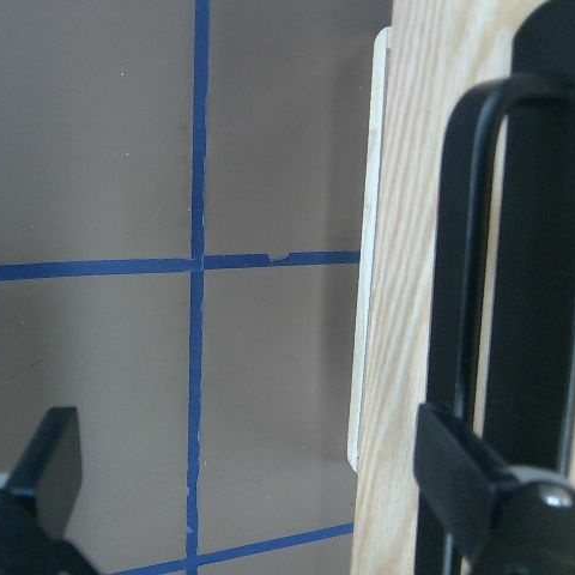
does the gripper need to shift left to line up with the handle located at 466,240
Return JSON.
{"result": false}
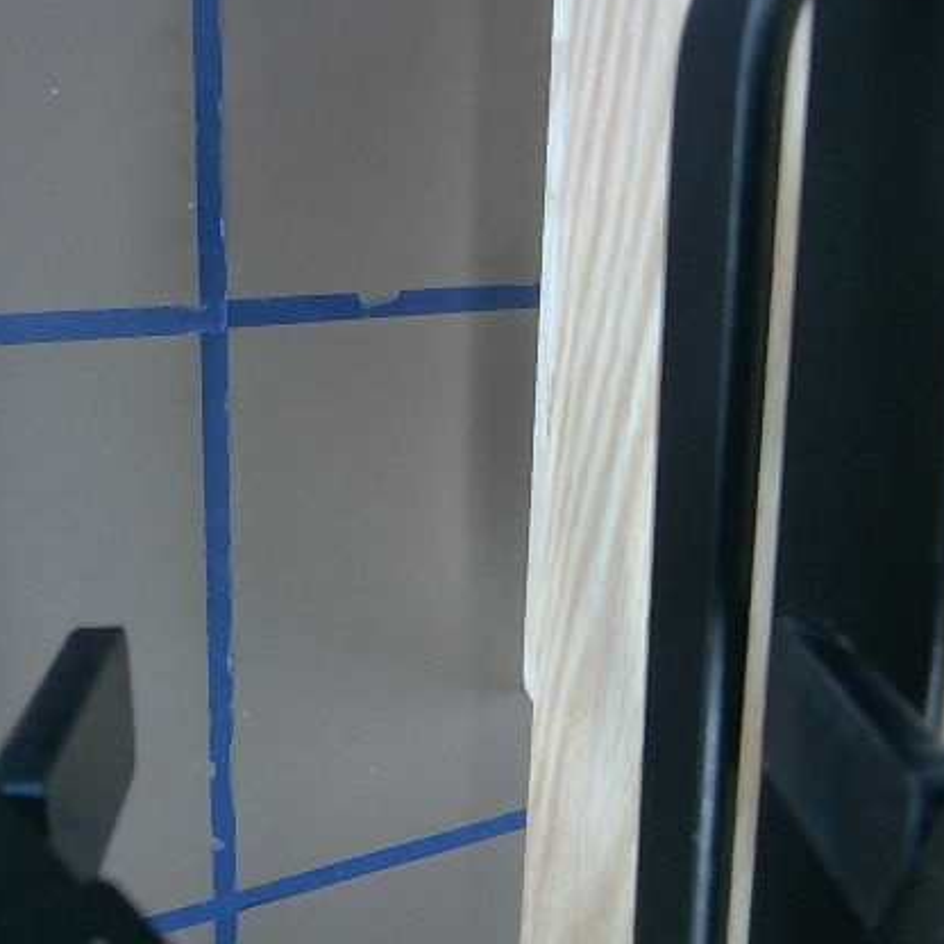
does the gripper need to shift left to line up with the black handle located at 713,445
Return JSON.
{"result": false}
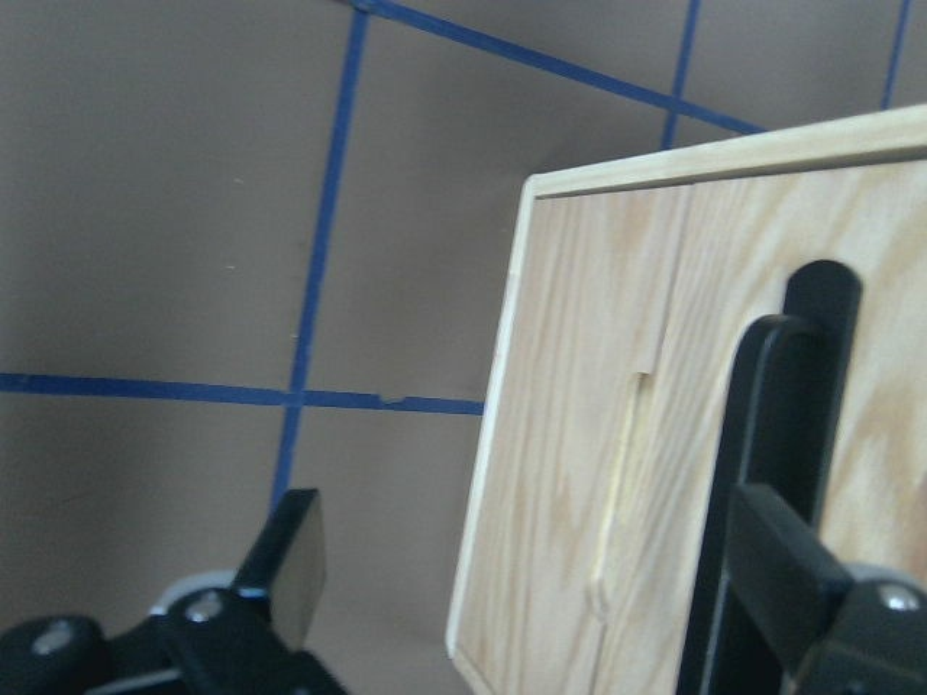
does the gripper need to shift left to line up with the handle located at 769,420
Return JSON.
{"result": false}
